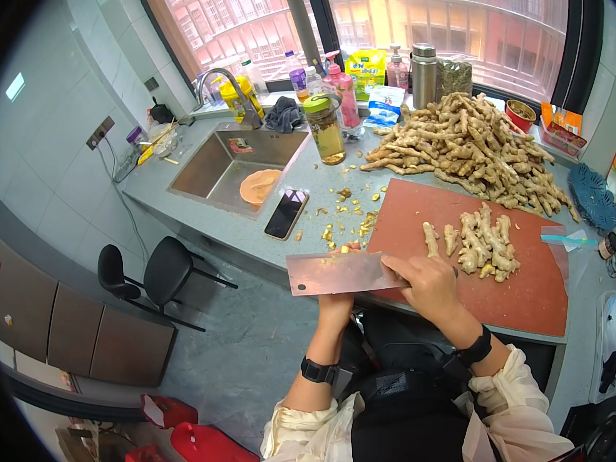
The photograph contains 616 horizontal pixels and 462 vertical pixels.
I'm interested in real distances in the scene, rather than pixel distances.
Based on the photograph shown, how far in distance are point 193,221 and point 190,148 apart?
51.2cm

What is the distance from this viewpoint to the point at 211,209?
0.742m

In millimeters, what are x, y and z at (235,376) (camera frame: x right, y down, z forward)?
(-461, 879, 1188)

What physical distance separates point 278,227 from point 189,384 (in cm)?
146.2

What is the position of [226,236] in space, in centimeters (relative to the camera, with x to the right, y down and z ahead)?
(-24.0, 1.5, 66.3)

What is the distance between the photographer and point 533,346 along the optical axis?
1.033 ft

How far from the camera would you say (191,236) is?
5.715 ft

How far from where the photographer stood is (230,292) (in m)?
1.480

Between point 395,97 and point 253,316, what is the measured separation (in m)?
1.361

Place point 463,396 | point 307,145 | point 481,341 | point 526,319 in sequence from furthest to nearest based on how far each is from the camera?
point 307,145 > point 463,396 > point 526,319 > point 481,341

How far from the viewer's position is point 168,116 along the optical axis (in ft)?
3.882

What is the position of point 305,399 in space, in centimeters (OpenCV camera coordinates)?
(-1.2, 28.5, 32.6)

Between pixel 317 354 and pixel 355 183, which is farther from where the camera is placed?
pixel 355 183

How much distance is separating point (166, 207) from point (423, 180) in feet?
3.092

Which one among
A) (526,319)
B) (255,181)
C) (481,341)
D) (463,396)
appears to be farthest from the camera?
(255,181)

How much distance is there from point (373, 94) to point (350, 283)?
67.5cm

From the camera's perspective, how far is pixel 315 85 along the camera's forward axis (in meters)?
0.698

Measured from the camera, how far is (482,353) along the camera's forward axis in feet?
0.853

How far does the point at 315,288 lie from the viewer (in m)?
0.303

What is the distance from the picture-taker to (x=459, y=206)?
472mm

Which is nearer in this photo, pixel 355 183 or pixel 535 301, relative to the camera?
pixel 535 301

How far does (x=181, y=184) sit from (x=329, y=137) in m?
0.840

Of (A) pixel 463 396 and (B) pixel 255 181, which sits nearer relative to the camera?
(A) pixel 463 396
